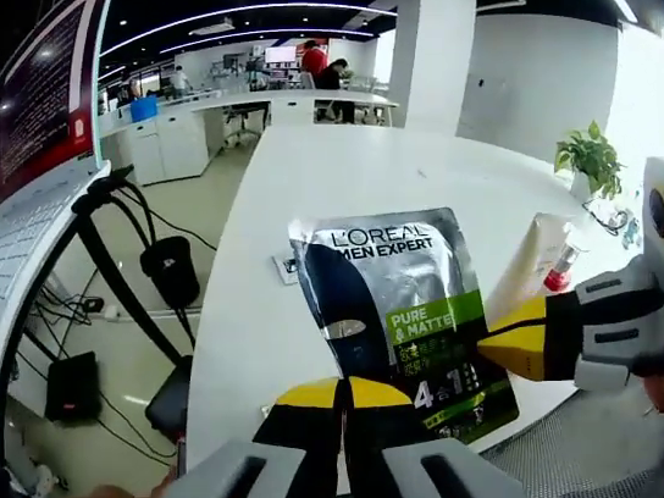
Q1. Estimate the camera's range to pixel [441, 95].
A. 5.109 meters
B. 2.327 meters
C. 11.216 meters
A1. B

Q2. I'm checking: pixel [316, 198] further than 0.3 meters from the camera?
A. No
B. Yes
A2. B

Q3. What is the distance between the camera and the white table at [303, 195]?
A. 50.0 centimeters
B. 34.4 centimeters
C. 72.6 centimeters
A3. A

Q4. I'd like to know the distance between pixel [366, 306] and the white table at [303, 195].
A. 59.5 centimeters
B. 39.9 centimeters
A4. B

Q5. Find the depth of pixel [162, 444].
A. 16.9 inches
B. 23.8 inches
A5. B

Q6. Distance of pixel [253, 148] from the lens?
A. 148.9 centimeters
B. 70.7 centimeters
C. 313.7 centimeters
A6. C

